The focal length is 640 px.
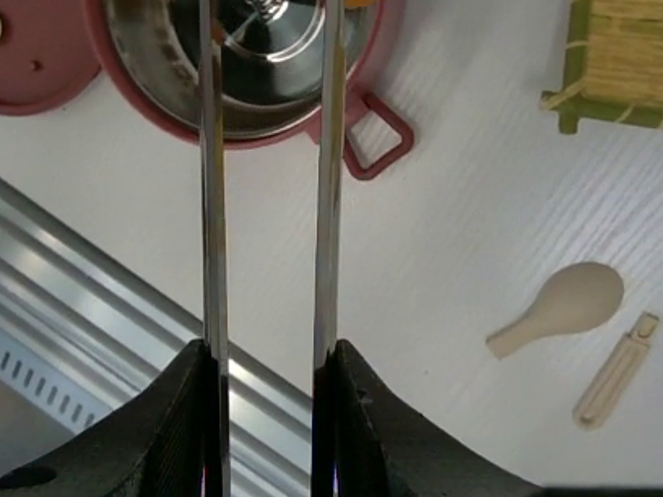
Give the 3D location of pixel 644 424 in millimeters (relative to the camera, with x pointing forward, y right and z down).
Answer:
(355, 169, 96)

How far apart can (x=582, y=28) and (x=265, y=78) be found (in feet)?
0.514

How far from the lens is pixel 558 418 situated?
36.5 cm

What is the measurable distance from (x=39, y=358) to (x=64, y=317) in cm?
4.2

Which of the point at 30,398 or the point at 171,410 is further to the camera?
the point at 30,398

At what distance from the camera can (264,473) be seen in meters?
0.421

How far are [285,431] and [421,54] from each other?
9.57 inches

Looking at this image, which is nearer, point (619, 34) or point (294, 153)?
point (619, 34)

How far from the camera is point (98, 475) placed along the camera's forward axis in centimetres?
7.0

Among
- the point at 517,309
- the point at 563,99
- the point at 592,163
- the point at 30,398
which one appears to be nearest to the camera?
the point at 563,99

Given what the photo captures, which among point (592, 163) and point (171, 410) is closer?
point (171, 410)

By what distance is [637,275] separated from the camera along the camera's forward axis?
33.4 centimetres

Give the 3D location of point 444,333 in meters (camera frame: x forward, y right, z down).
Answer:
(0.367, 0.064, 0.049)

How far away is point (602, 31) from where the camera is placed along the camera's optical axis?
0.296 metres

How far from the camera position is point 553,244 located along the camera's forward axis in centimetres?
34.0

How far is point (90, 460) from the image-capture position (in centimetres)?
7.6

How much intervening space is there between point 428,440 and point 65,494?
0.196ft

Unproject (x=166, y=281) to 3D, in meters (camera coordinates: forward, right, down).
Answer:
(0.400, -0.106, 0.021)

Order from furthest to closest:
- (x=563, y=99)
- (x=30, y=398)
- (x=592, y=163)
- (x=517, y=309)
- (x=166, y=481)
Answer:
1. (x=30, y=398)
2. (x=517, y=309)
3. (x=592, y=163)
4. (x=563, y=99)
5. (x=166, y=481)

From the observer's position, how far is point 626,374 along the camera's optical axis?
1.145 feet

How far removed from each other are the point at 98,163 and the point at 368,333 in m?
0.197

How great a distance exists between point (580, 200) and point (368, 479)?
289 millimetres

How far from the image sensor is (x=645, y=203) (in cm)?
32.4
